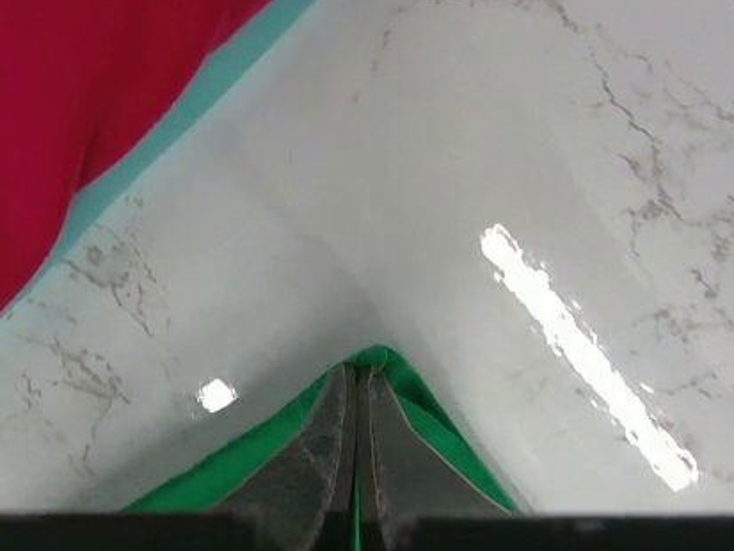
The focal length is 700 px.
From this vantage point, how far off is the spot at pixel (86, 107)? Reply in plain English.
Roughly 13.3 cm.
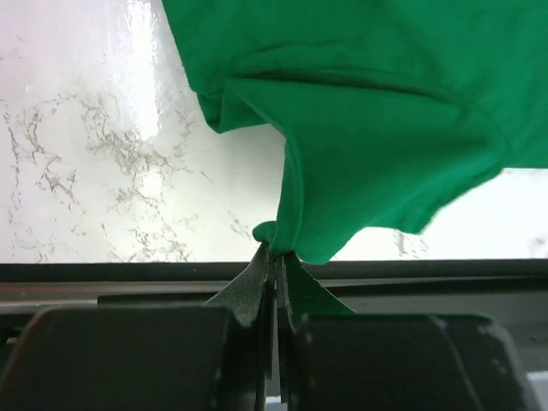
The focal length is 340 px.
From this vantage point, how far off is the spot at pixel (89, 129)? Reply in plain English.
Roughly 17.7 cm.
